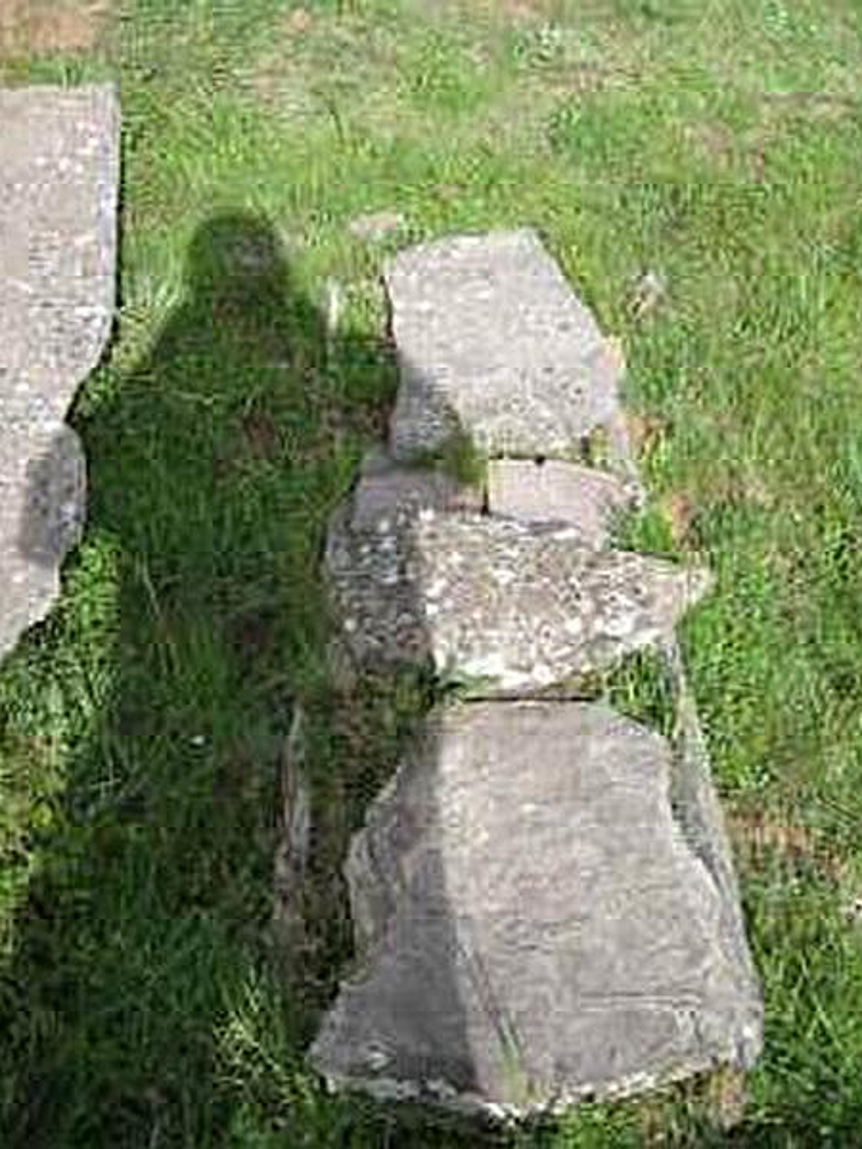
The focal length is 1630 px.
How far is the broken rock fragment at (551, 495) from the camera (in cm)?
412.1
